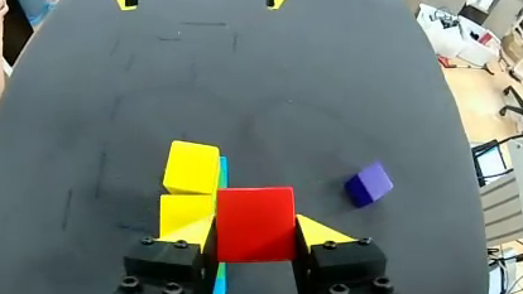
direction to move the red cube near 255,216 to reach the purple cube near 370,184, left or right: right
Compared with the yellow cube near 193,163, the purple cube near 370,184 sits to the right in the photo.
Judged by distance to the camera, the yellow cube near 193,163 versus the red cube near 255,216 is farther.
